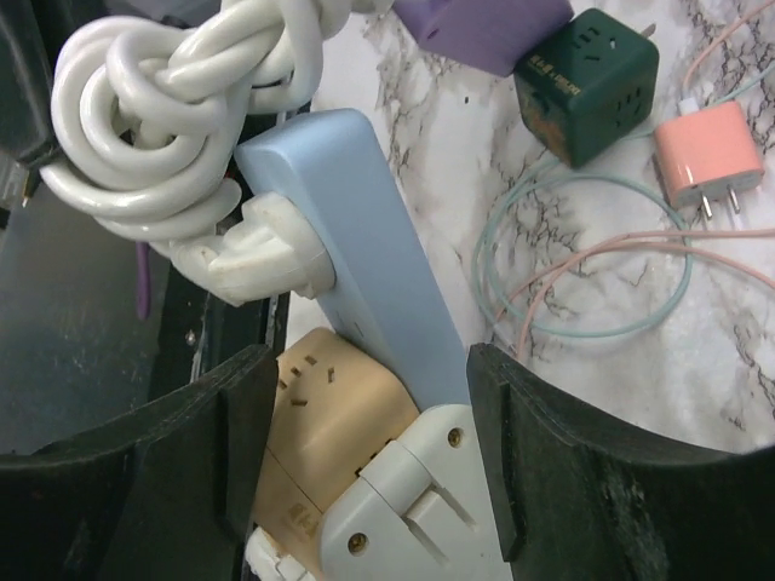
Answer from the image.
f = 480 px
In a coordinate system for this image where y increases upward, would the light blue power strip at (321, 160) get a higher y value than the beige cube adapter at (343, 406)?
yes
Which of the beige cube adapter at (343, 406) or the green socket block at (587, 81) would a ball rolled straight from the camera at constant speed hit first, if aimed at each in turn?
the beige cube adapter
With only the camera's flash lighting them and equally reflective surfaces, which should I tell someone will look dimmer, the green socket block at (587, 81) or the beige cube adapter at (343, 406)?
the green socket block
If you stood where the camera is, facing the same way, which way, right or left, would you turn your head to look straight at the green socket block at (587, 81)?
right
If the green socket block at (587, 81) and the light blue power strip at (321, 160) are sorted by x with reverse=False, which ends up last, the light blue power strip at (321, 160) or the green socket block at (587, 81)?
the green socket block
